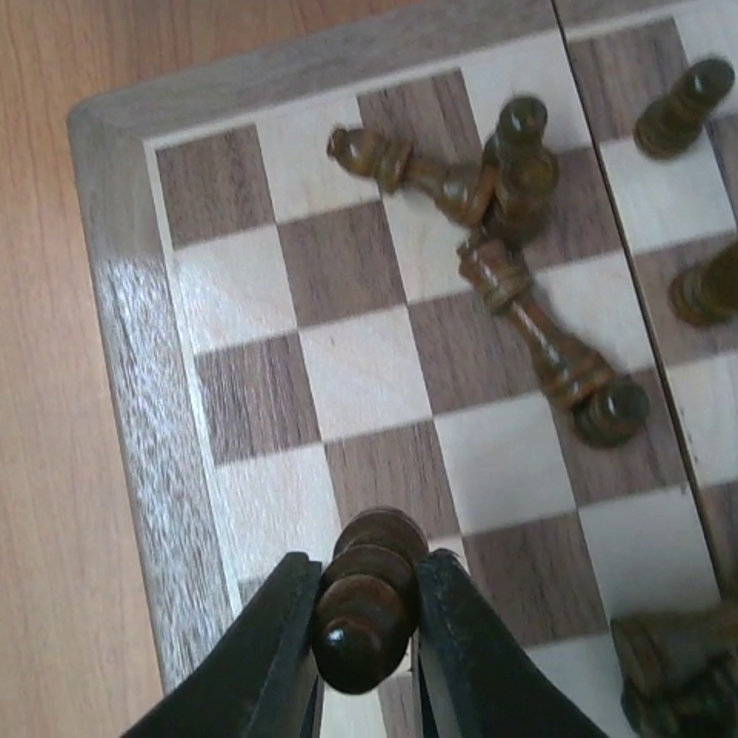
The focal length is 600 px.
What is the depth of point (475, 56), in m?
0.165
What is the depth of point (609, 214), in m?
0.158
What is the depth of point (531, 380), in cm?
15.5
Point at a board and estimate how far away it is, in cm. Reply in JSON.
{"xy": [314, 372], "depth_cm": 16.1}
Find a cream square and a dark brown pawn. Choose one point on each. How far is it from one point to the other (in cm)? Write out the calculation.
Cream square: pixel (734, 400), depth ≈ 15.0 cm
Dark brown pawn: pixel (672, 122), depth ≈ 14.6 cm
Offset across the image ≈ 7.0 cm
Depth offset = 15.0 - 14.6 = 0.4 cm
Total distance = √(offset across the image² + depth offset²) = √(7.0² + 0.4²) = 7.0 cm
